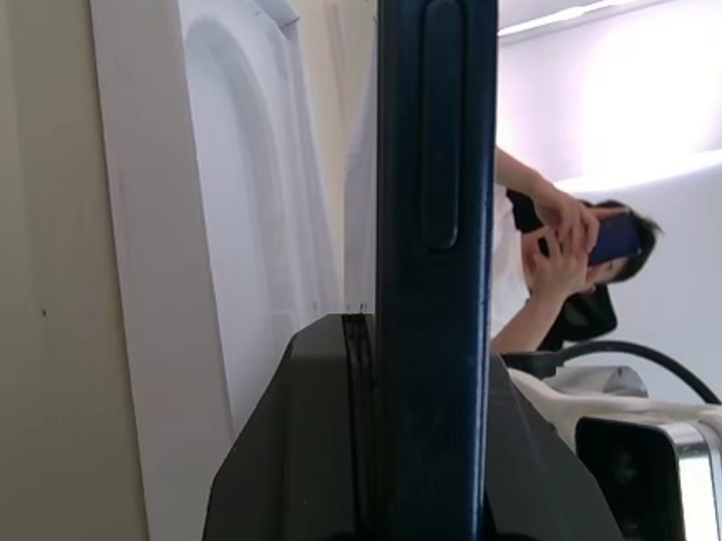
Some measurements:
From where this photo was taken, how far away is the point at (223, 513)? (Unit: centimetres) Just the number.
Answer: 6.2
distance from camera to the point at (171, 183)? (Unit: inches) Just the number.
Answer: 5.4
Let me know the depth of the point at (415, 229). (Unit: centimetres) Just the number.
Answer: 5.9
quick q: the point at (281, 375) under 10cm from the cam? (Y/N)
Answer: Y.
